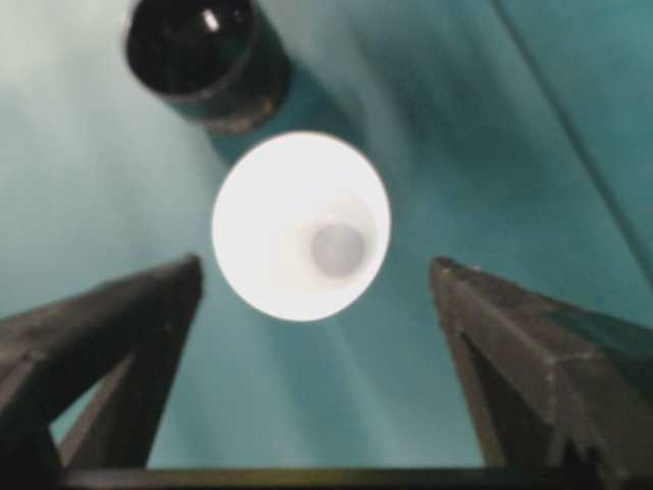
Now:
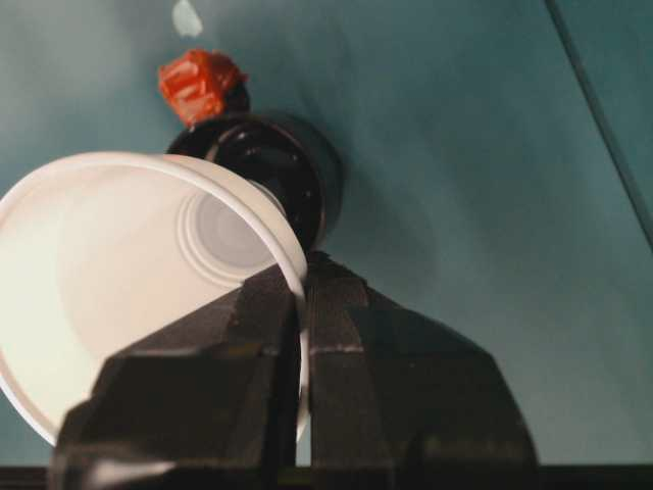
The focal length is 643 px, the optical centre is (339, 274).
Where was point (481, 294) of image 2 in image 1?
[410, 154]
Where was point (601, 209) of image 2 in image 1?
[513, 71]
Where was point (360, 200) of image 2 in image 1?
[304, 81]
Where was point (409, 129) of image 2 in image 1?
[346, 20]
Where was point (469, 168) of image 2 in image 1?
[396, 47]
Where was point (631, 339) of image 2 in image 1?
[555, 188]
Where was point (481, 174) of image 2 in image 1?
[406, 50]
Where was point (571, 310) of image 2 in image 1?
[495, 163]
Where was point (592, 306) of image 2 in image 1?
[514, 158]
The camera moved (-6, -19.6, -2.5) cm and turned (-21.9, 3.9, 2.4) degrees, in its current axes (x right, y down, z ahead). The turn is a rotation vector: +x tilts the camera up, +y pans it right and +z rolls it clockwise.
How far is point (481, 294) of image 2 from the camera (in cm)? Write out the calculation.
In image 1: (410, 154)
Lens distortion: small
Corrected for the turn = (410, 154) rotated by (21.9, -3.9, -2.4) degrees = (362, -136)
Shift in y = -136 − 294 = -430 px
Pixels from centre = -136 − 274 = -410 px
Depth = (focal length × move down − pixels from centre × move ahead) / shift = (643 × (-19.6) − (-410) × (-2.5)) / (-430) = (-12602.8 − 1025) / (-430) = -13627.8 / (-430) = 31.7 cm
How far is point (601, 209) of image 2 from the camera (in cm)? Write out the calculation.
In image 1: (513, 71)
Lens distortion: small
Corrected for the turn = (513, 71) rotated by (21.9, -3.9, -2.4) degrees = (485, -256)
Shift in y = -256 − 209 = -465 px
Pixels from centre = -256 − 274 = -530 px
Depth = (focal length × move down − pixels from centre × move ahead) / shift = (643 × (-19.6) − (-530) × (-2.5)) / (-465) = (-12602.8 − 1325) / (-465) = -13927.8 / (-465) = 30.0 cm
